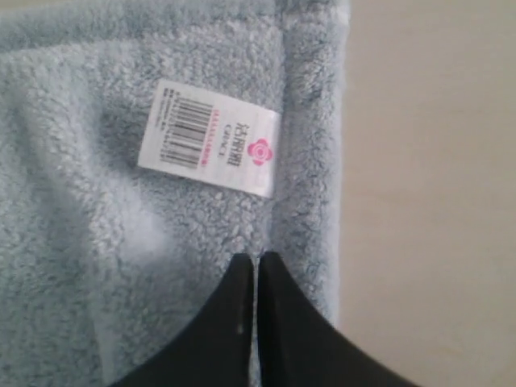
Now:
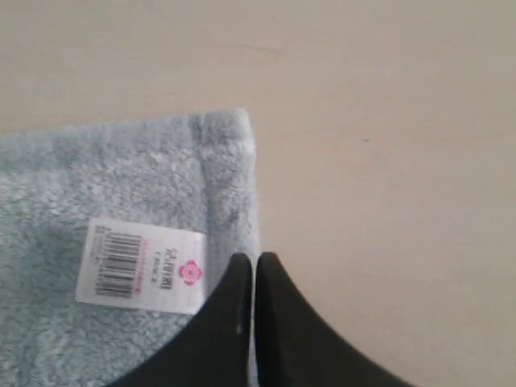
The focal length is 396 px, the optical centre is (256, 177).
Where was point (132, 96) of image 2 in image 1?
out of view
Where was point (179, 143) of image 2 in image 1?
[260, 8]
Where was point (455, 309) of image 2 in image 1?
out of view
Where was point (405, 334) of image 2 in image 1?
out of view
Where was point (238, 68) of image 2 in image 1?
out of view
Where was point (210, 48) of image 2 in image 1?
out of view
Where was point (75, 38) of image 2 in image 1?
out of view
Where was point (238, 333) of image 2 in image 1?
on the gripper
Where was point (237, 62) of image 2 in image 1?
out of view
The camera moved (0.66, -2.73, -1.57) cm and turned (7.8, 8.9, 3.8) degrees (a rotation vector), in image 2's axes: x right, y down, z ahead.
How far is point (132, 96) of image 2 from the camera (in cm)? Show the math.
Match in image 1: out of view, so can't triangulate
Depth by eye: about 18.3 cm
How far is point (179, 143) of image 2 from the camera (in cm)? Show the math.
Match in image 1: (260, 8)
Lens distortion: small
With the camera's turn undone = (260, 8) rotated by (-7.8, -8.9, -3.8) degrees = (190, 69)
Shift in y = 69 - 143 = -74 px
Pixels from centre = 69 - 177 = -108 px
Depth = (focal length * move down - pixels from centre * move ahead) / shift = (396 * (-2.73) - (-108) * (-1.57)) / (-74) = (-1081.08 - 169.56) / (-74) = -1250.64 / (-74) = 16.9 cm
